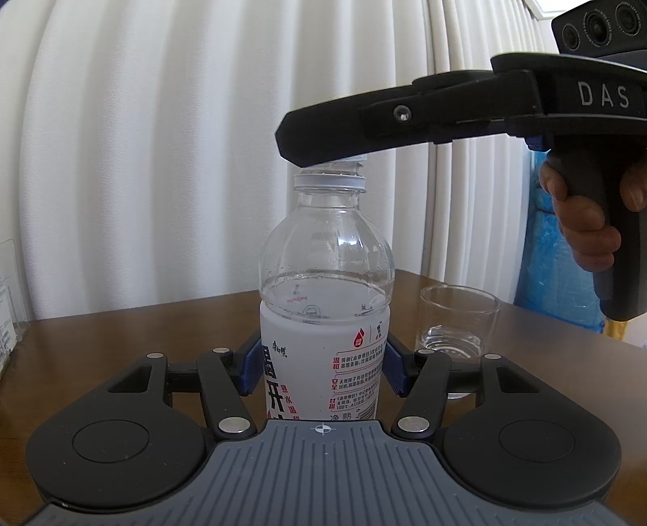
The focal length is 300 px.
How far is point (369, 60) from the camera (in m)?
0.546
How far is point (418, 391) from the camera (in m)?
0.077
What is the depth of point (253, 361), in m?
0.117
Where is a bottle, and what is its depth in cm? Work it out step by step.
Location: (326, 269)
Edge pixels: (259, 290), (392, 287)
Span in pixels = sqrt((392 - 259)^2 + (290 - 287)^2) = 133 px
Real span: about 5.3 cm
Distance from the camera = focal length * real span / span in pixels = 300 * 5.3 / 133 = 12.0 cm
